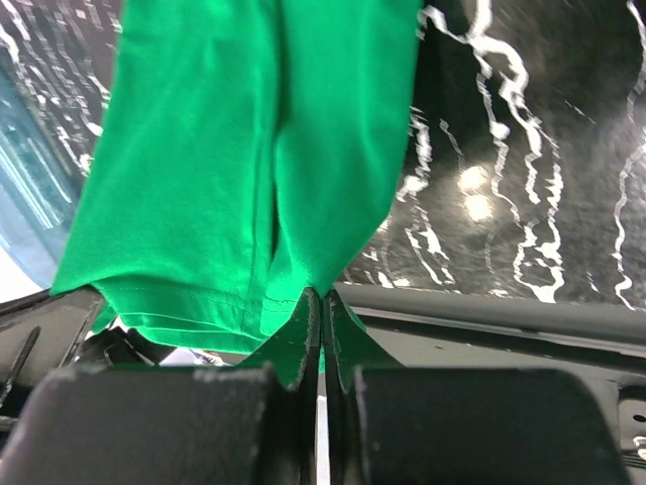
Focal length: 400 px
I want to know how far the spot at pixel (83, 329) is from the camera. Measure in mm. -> 224 millimetres
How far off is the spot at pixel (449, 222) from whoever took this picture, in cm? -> 23.0 centimetres
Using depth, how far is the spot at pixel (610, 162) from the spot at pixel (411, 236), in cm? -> 11.2 centimetres
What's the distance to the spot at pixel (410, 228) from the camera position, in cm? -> 24.9 centimetres
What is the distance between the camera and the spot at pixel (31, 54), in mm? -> 405 millimetres
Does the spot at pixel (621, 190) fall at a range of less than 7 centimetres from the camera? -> no
